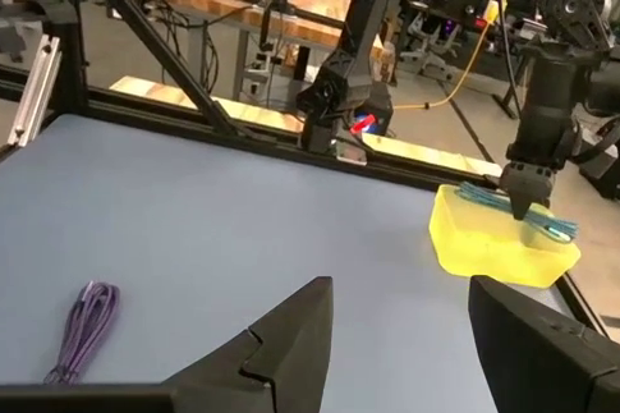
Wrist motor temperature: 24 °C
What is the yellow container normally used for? Holding small items
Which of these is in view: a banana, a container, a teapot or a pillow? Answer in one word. Container
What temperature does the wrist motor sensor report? The wrist motor temperature is 24 °C.
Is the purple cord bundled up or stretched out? The purple cord is bundled up.
Along the viewing direction, how far away is the yellow bin located at (500, 246)? Use a full sentence. From the lens, the yellow bin located at (500, 246) is about 513 mm away.
